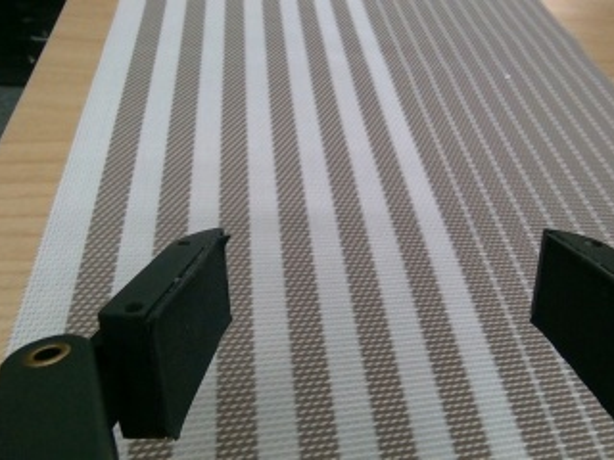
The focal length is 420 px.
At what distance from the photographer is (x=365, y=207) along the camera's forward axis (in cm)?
17.2

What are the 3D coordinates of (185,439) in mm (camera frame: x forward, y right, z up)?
(118, -33, -58)

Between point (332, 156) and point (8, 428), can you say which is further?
point (332, 156)

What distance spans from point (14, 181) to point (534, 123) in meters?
0.244

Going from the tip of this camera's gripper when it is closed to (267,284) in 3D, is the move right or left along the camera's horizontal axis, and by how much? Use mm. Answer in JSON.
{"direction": "left", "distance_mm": 34}

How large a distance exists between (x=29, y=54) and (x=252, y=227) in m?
1.529

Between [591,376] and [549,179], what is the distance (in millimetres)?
142

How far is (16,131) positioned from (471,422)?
0.208 meters

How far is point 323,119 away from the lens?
0.203m

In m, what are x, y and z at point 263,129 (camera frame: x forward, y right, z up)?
(0.196, -0.020, 0.047)

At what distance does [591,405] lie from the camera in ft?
0.420

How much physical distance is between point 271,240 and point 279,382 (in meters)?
0.053

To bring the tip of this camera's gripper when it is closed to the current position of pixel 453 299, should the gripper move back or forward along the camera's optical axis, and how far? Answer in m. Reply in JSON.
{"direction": "forward", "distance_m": 0.037}

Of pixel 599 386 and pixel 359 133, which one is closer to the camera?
pixel 599 386

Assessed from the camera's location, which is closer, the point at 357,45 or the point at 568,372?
the point at 568,372

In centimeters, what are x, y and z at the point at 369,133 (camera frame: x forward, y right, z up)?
(20.0, 3.1, 4.7)

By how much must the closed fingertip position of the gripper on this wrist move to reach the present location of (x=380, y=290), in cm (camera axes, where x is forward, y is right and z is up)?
(3.8, 0.6, -1.6)

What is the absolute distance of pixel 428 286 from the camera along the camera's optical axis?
151 millimetres

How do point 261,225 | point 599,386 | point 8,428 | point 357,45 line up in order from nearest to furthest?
point 8,428
point 599,386
point 261,225
point 357,45

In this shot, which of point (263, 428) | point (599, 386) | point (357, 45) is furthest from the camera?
point (357, 45)

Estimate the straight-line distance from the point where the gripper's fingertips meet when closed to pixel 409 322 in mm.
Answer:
43

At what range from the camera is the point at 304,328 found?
139 mm

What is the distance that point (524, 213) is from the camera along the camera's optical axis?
0.176 metres

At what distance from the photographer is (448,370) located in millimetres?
133

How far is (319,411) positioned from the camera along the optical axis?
12.4cm

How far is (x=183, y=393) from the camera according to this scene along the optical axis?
76 millimetres

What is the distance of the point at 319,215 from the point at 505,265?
77mm
